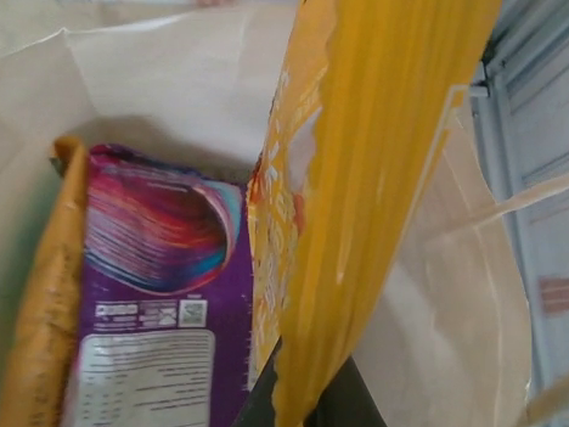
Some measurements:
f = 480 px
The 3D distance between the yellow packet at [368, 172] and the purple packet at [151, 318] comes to 15.5 cm.
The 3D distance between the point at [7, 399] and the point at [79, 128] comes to 10.6 cm.
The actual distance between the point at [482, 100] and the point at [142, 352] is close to 40.8 cm.
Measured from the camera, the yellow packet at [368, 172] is 6.8 cm away.
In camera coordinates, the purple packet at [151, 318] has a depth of 19.9 cm.
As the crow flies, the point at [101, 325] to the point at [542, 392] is 39.6 cm.
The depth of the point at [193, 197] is 21.4 cm.
